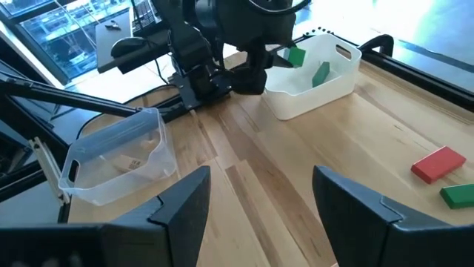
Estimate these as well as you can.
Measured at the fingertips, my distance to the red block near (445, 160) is 361 millimeters.
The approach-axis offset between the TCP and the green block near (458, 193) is 164 millimeters.
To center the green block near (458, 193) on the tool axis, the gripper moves 266 millimeters to the right and 124 millimeters down.
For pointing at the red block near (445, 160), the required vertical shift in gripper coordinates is down.
